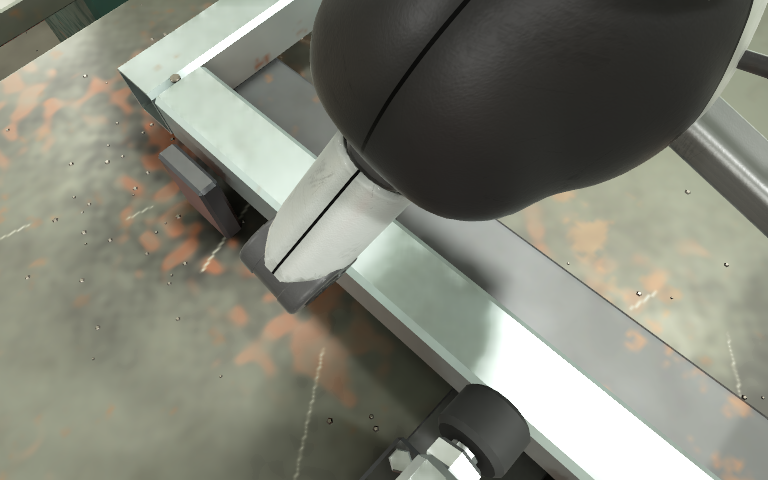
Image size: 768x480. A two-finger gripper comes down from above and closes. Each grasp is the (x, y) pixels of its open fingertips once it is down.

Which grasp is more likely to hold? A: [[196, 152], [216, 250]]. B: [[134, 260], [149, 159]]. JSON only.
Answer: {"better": "A", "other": "misses"}

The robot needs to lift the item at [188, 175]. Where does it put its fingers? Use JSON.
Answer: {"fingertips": [[181, 218], [230, 180]]}

